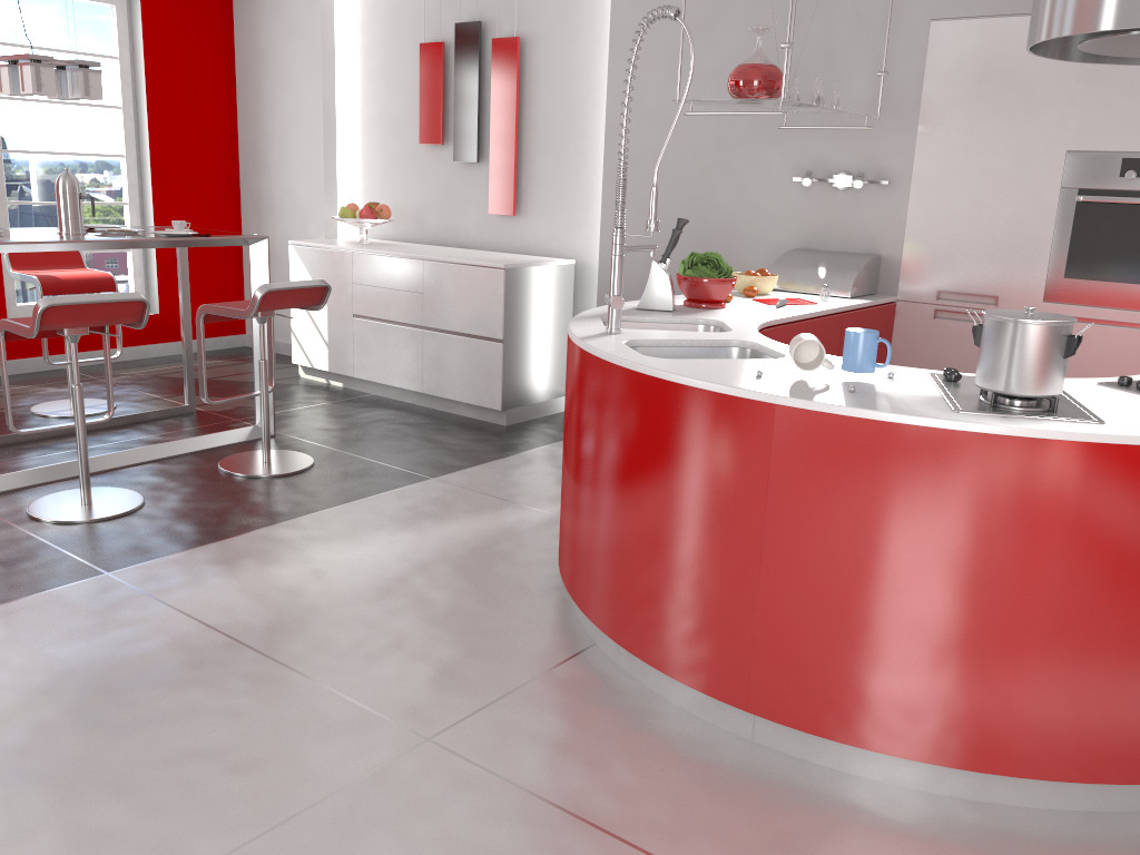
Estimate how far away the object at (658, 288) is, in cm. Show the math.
Edges: (652, 259), (652, 310)
True size ≈ 18.2 cm
Size in pixels = 310 − 259 = 51 px
Focal length ≈ 990 px
Depth = focal length × true size / size in pixels = 990 × 18.2 / 51 = 353.3 cm
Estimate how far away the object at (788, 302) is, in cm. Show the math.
Edges: (754, 301), (815, 301)
True size ≈ 24.3 cm
Size in pixels = 815 − 754 = 61 px
Depth = focal length × true size / size in pixels = 990 × 24.3 / 61 = 394.4 cm
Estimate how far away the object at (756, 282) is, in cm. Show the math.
Edges: (735, 283), (777, 283)
True size ≈ 18.2 cm
Size in pixels = 777 − 735 = 42 px
Depth = focal length × true size / size in pixels = 990 × 18.2 / 42 = 429.0 cm
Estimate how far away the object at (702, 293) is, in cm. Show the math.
Edges: (676, 280), (734, 283)
True size ≈ 22.3 cm
Size in pixels = √((734 − 676)² + (283 − 280)²) = 58 px
Depth = focal length × true size / size in pixels = 990 × 22.3 / 58 = 380.6 cm
